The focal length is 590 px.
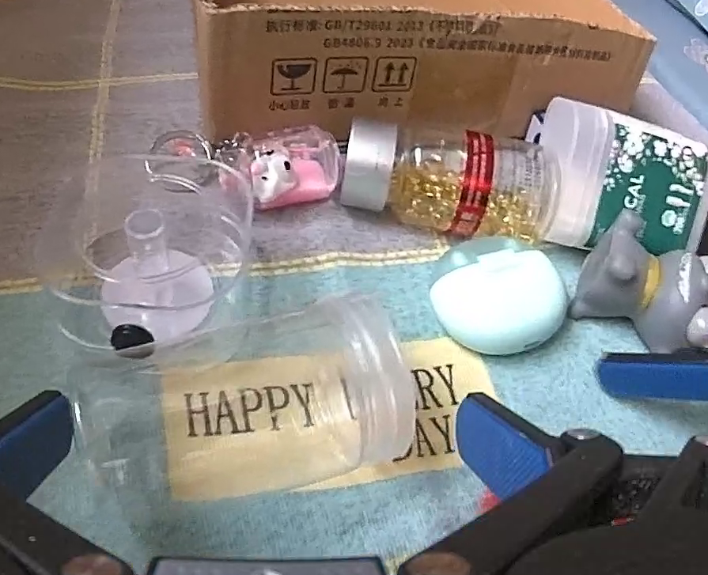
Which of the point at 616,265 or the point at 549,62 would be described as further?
the point at 549,62

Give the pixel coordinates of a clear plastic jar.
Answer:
(240, 414)

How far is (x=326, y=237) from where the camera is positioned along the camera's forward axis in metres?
0.25

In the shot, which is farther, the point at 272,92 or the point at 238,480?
the point at 272,92

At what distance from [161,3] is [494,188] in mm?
286

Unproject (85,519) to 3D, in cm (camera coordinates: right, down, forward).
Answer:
(-8.0, 7.3, 15.8)

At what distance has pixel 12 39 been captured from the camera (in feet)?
1.04

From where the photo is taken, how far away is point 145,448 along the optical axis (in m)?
0.18

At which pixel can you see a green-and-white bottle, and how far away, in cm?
(627, 185), 23.6 cm

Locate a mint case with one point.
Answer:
(497, 293)

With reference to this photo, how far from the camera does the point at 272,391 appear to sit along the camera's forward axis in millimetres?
200

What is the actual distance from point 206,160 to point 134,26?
15.8 centimetres

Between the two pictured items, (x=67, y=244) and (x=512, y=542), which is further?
(x=67, y=244)

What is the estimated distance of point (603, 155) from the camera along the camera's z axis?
23.1 centimetres

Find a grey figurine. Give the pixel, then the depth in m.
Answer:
(660, 288), 0.218 m

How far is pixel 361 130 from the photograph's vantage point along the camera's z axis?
23.6 centimetres

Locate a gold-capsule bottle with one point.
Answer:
(454, 194)

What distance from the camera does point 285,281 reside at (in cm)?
23.2

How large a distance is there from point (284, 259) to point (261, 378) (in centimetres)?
5.7

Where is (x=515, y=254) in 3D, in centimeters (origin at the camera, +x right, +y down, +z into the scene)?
(6.5, -1.3, 23.0)

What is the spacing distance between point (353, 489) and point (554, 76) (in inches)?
8.98

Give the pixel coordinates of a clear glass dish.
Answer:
(154, 247)

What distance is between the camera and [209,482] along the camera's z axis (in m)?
0.17
